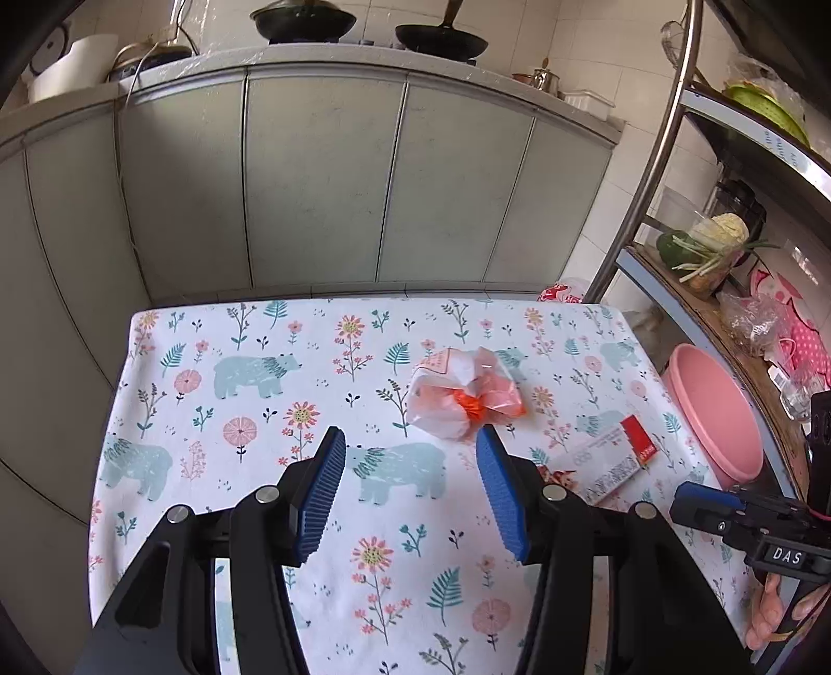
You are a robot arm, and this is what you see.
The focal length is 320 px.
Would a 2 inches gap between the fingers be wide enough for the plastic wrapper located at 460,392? nope
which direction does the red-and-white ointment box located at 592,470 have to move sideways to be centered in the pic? left
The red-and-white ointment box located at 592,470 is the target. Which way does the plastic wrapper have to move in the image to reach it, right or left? right
